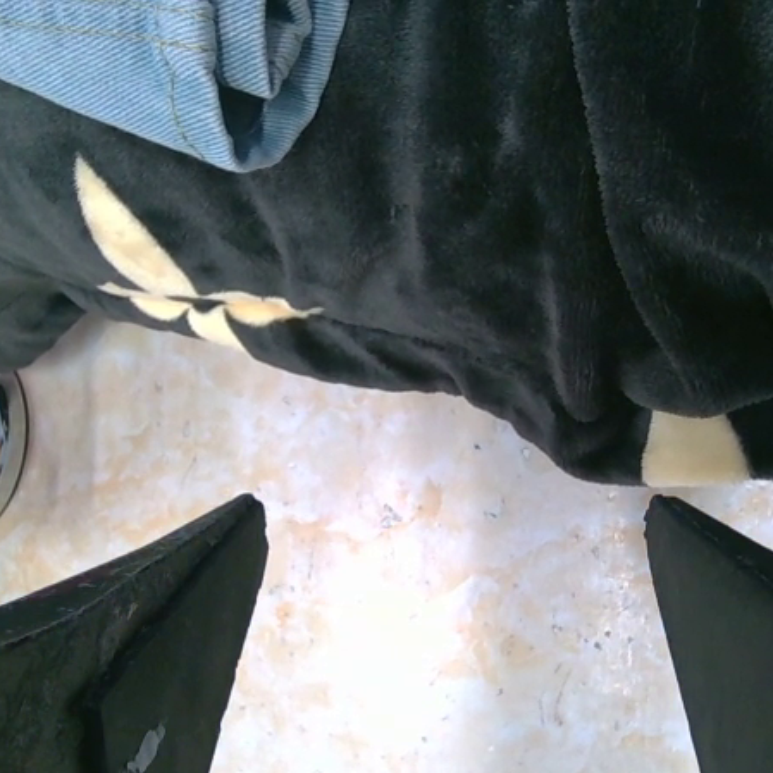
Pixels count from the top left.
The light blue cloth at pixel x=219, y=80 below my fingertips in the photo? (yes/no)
No.
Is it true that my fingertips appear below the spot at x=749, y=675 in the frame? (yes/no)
No.
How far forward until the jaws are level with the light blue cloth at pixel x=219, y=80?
About 8.1 cm, forward only.
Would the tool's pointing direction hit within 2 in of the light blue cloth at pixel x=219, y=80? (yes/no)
no
